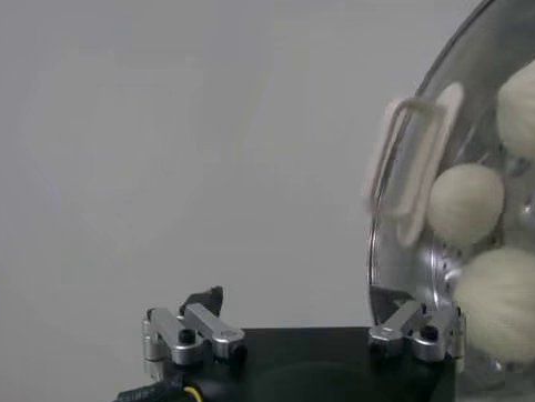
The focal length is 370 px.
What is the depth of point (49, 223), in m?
0.580
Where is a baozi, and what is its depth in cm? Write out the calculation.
Location: (511, 302)
Endpoints: (487, 356), (533, 255)
Size in the image = √((533 − 487)² + (356 − 255)²) = 111 px
Physical size ≈ 7.5 cm
Depth = focal length × physical size ÷ size in the image = 370 × 7.5 ÷ 111 = 25.0 cm
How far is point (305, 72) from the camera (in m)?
0.587
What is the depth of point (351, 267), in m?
0.614
